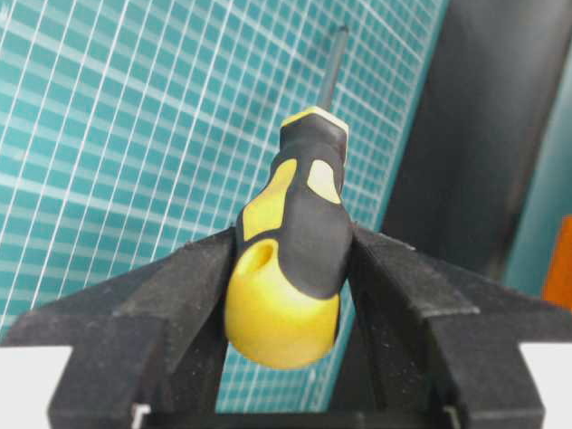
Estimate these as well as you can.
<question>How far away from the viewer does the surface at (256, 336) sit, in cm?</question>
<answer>It's roughly 11.8 cm from the lens.</answer>
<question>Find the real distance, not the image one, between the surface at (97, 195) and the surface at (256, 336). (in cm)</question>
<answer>I'd say 13.6 cm.</answer>
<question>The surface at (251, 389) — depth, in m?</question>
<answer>It's 0.333 m away.</answer>
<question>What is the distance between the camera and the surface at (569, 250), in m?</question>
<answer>Somewhere near 0.310 m.</answer>
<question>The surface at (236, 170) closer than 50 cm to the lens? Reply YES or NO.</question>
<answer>YES</answer>
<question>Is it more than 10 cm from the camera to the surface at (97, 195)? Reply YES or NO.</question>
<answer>YES</answer>
